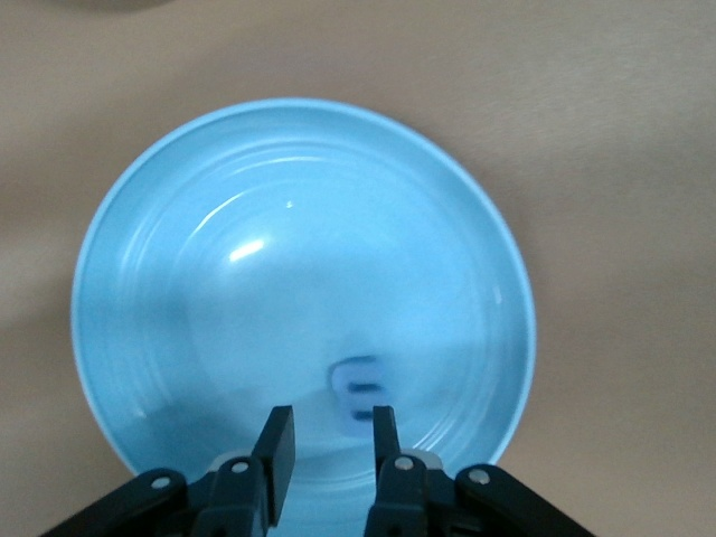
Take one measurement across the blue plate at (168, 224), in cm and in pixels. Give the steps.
Actual size ≈ 19.6 cm
Edge pixels: (100, 424), (495, 209)
Size in the image = √((495 - 100)² + (424 - 209)²) = 450 px
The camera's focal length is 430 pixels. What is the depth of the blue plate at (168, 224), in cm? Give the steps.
Depth = focal length × actual size / size in the image = 430 × 19.6 / 450 = 18.7 cm
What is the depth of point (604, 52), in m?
0.177
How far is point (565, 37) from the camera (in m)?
0.177
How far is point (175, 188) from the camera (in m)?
0.185
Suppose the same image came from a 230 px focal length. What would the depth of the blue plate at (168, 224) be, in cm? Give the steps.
Depth = focal length × actual size / size in the image = 230 × 19.6 / 450 = 10.0 cm
